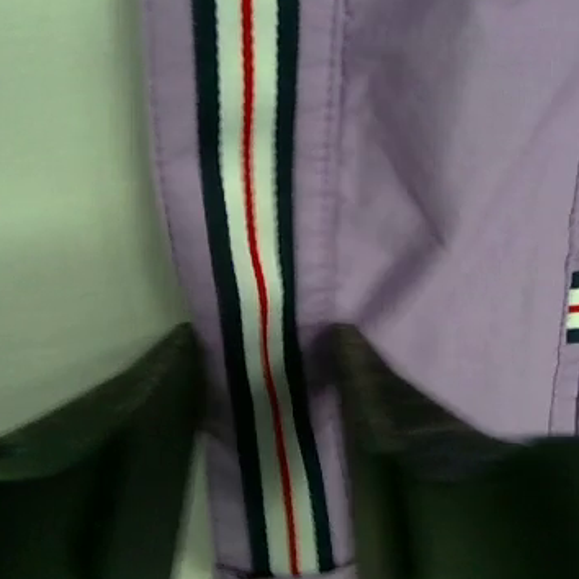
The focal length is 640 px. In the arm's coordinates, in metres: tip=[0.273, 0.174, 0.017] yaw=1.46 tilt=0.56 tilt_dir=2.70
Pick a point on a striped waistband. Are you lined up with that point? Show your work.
Striped waistband: at (246, 113)
Where the gripper would land: (267, 338)
Gap right in the picture ≈ -0.006 m
Gap up in the picture ≈ 0.053 m
Picture right, in the arm's axes = (cos(yaw), sin(yaw)) = (cos(1.46), sin(1.46)) = (0.111, 0.994)
Picture up, in the arm's axes = (-sin(yaw), cos(yaw)) = (-0.994, 0.111)
Move = gap right × picture right + gap up × picture up = -0.006 × (0.111, 0.994) + 0.053 × (-0.994, 0.111) = (-0.053, 0.000) m
Goal = tip + move = (0.273, 0.174) + (-0.053, 0.000) = (0.220, 0.174) m
Distance to move = √((-0.053)² + 0.000²) = 0.053 m
Lined up (within 0.02 m)? 0.053 ≥ 0.02, so no
